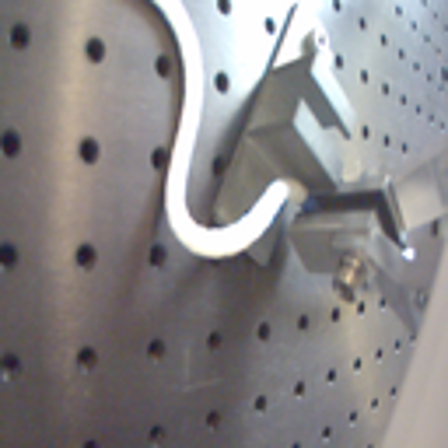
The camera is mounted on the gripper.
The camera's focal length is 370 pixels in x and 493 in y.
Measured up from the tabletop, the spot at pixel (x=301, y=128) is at one inch.
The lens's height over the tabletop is four inches.
